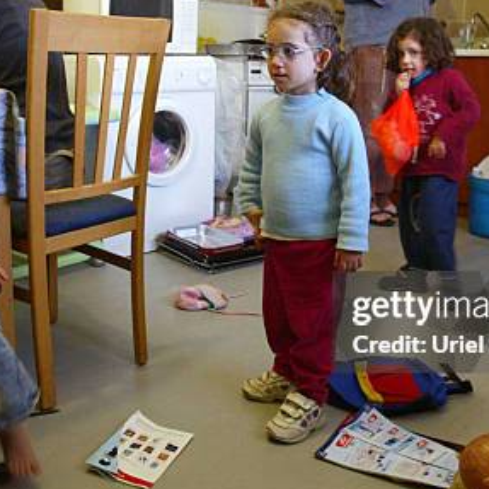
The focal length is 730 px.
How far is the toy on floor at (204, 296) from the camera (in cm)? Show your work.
Opposite edges: (174, 299), (228, 299)
True size ≈ 17.9 cm
Size in the image = 228 − 174 = 54 px
Distance from the camera = focal length × true size ÷ size in the image = 730 × 17.9 ÷ 54 = 242.0 cm
